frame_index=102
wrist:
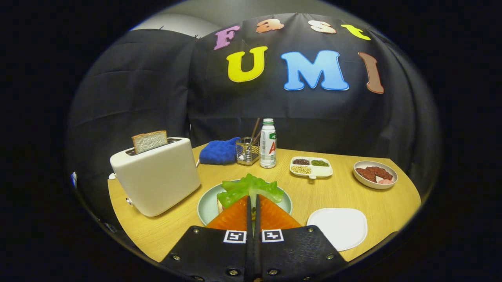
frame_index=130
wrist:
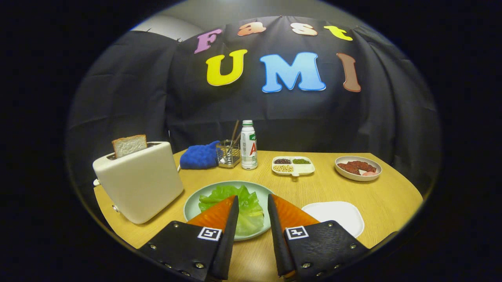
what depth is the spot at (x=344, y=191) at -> ~28.0 cm
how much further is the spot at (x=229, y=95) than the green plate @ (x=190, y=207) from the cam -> ~48.4 cm
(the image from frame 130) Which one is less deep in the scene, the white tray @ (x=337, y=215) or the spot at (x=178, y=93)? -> the white tray @ (x=337, y=215)
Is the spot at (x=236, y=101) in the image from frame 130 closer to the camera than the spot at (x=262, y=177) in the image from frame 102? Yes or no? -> no
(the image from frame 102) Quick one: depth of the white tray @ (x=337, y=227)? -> ~16.5 cm
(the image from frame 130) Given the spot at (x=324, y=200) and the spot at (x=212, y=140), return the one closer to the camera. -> the spot at (x=324, y=200)
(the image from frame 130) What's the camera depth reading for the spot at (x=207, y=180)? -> ~40.0 cm
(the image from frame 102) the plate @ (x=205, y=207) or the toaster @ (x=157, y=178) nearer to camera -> the toaster
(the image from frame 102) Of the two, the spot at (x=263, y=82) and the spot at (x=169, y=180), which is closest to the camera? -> the spot at (x=169, y=180)
